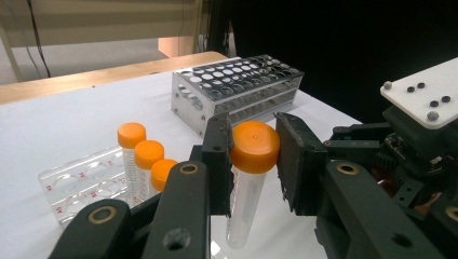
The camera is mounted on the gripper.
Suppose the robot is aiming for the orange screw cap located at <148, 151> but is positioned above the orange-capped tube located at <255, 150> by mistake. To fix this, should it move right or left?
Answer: Left.
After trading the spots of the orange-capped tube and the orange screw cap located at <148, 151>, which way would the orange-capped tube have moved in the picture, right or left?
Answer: Left.
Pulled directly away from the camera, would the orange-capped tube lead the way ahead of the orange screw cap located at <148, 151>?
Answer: No.
